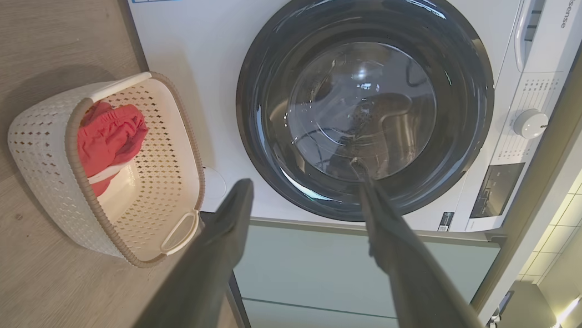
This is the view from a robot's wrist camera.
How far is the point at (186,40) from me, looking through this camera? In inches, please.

21.2 inches

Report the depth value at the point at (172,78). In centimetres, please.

59.4 centimetres

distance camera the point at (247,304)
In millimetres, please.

1081 millimetres

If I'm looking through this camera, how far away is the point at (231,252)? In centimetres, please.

8.6 centimetres

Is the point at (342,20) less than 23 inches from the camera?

yes

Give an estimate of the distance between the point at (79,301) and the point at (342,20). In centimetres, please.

67.5 centimetres

